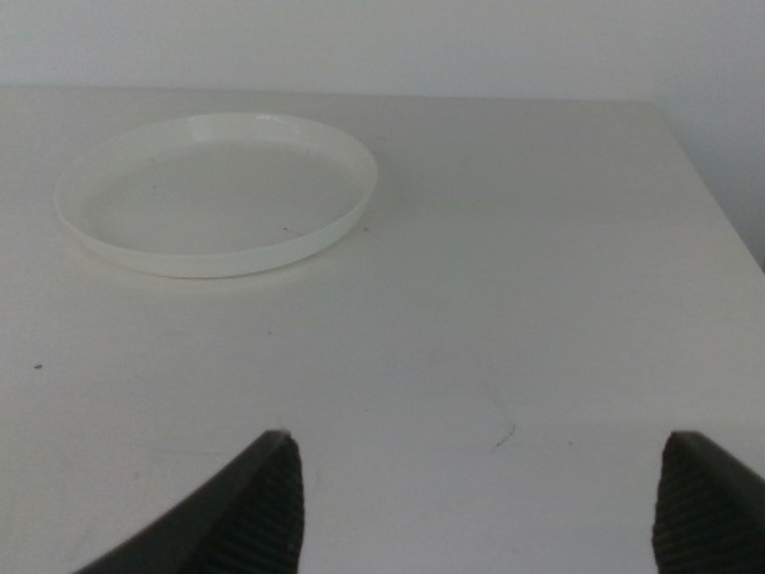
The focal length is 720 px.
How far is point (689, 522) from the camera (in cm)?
10.5
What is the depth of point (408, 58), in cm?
59.4
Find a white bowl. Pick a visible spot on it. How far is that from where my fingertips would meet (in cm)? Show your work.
Where the fingertips would meet: pixel (486, 477), depth ≈ 11.9 cm
White bowl: pixel (217, 190), depth ≈ 46.9 cm
Forward = object depth − fingertip depth = 46.9 − 11.9 = 35.0 cm
Right of the fingertips ≈ -15.5 cm
Down from the fingertips ≈ -9.3 cm
Distance = √(forward² + right² + down²) = √(35.0² + (-15.5)² + (-9.3)²) = 39.4 cm
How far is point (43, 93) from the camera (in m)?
0.589
